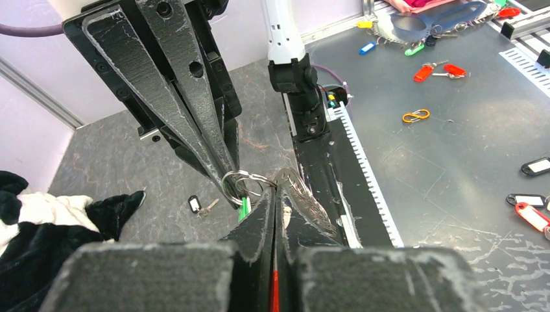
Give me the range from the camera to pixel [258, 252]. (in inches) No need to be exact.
3in
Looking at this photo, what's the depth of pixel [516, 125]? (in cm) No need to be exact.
48cm
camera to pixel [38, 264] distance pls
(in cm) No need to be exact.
45cm
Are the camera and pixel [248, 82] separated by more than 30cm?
Yes
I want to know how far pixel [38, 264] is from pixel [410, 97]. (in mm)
742mm
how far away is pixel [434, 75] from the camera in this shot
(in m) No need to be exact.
0.60m
